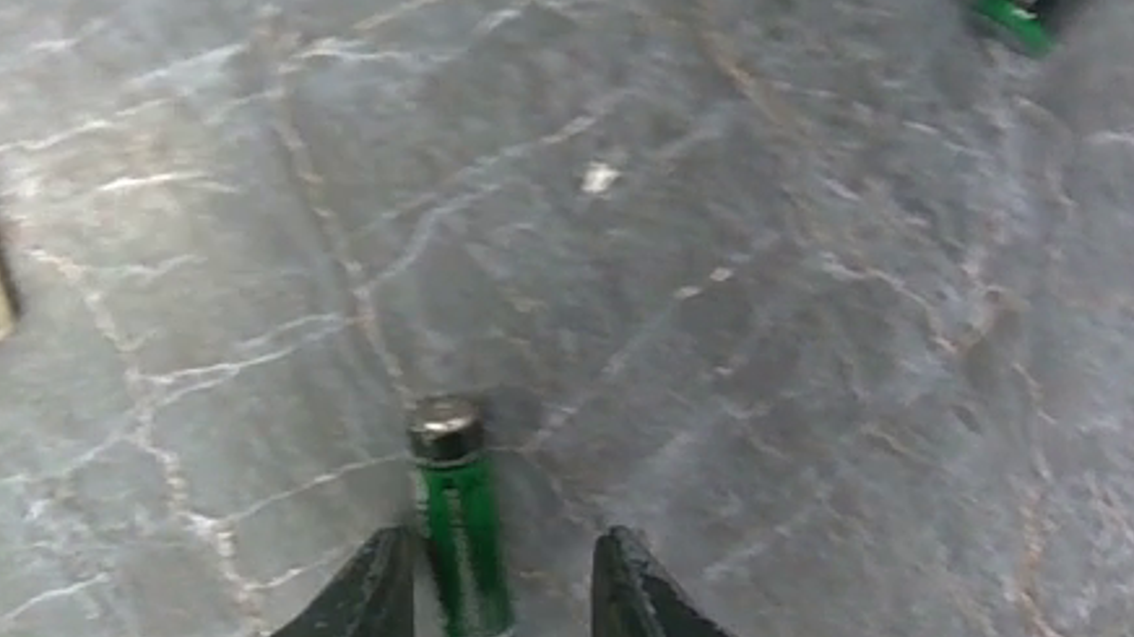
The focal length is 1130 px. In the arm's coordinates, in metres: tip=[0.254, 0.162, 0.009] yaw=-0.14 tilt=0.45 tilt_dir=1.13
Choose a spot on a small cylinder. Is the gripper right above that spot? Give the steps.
Small cylinder: pixel (448, 435)
Where the gripper would land: (502, 546)
Offset right in the picture ≈ -0.006 m
Offset up in the picture ≈ 0.017 m
Picture right, in the arm's axes = (cos(yaw), sin(yaw)) = (cos(-0.14), sin(-0.14)) = (0.990, -0.140)
Picture up, in the arm's axes = (-sin(yaw), cos(yaw)) = (0.140, 0.990)
Move = offset right × picture right + offset up × picture up = -0.006 × (0.990, -0.140) + 0.017 × (0.140, 0.990) = (-0.004, 0.018) m
New position = tip + move = (0.254, 0.162) + (-0.004, 0.018) = (0.250, 0.180) m
Length of the move = √((-0.004)² + 0.018²) = 0.018 m
Lined up (within 0.02 m)? 0.018 < 0.02, so yes
